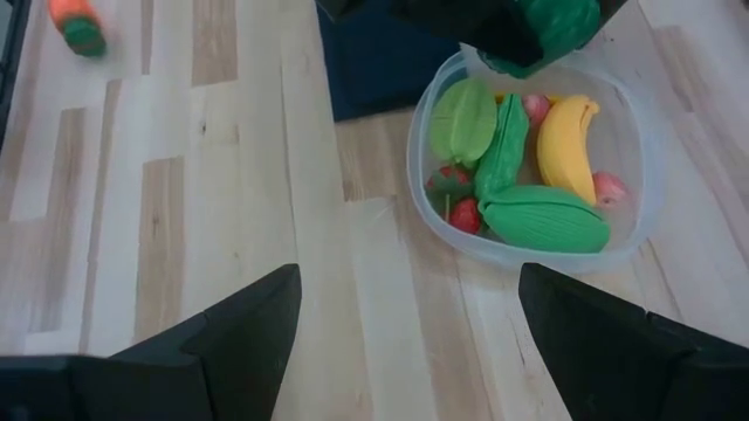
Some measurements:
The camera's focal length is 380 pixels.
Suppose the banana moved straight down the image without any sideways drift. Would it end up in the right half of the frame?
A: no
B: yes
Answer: B: yes
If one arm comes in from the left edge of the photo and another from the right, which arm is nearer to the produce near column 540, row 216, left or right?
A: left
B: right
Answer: B: right
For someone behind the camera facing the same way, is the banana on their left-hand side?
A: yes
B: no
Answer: B: no
